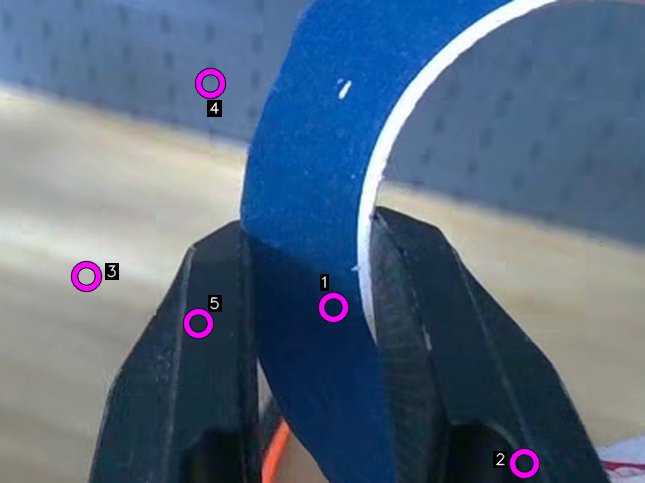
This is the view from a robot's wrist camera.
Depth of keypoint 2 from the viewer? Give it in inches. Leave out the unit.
2.5

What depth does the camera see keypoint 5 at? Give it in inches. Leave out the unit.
2.9

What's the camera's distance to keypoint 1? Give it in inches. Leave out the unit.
3.9

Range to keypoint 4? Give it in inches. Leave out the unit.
14.7

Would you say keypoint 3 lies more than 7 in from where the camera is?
yep

